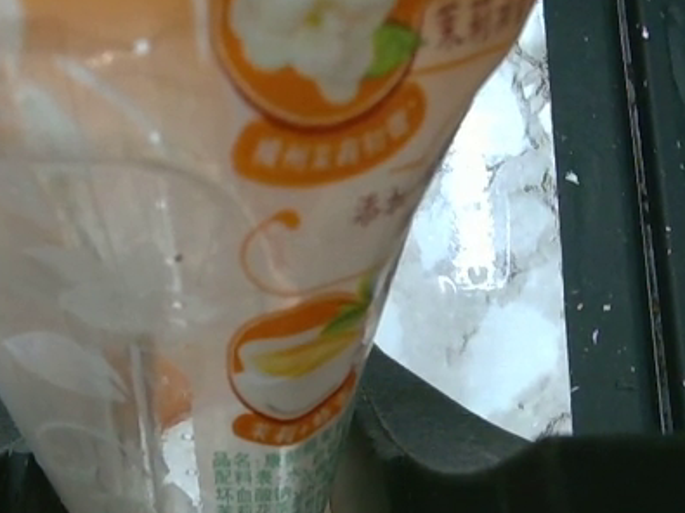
(1) Tell me how far into the scene the spot at (659, 219) sits, measured from the camera. Measure in centimeters.
Solution: 27.0
(2) The spot at (576, 409) closer than the spot at (49, 512)?
Solution: no
(3) Work out how far the spot at (659, 219) is from the spot at (580, 0). Measure in centimeters.
Solution: 9.6
(4) Quick one: depth of the spot at (456, 375)? Measure in centimeters.
Solution: 25.2
(5) Estimate depth: the spot at (580, 0). Measure in centimeters.
Solution: 28.8
(6) From the spot at (486, 380), how far is the spot at (576, 409)? Measure in centimeters.
Solution: 3.3
(7) How far away does the spot at (486, 380) sit from the point where this was shot? Measure in centimeters.
Solution: 25.3
(8) Tell me how far into the scene the spot at (611, 252) sits, measured from the camera. Measure in centimeters.
Solution: 26.8
